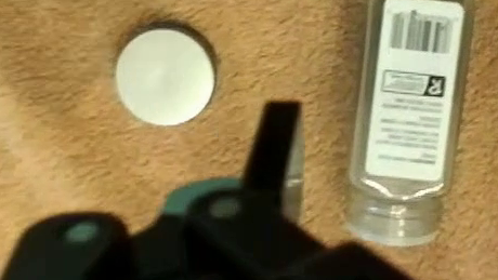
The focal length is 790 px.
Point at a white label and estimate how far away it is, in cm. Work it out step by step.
Location: (422, 22)
Endpoints: (374, 83), (454, 94)
Apparent span = sqrt((454 - 374)**2 + (94 - 83)**2) = 81 px
True span ~ 3.1 cm
Distance from the camera = focal length * true span / apparent span = 790 * 3.1 / 81 = 30.2 cm
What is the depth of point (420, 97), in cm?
30.8
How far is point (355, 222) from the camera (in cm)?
32.7
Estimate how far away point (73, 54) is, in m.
0.347
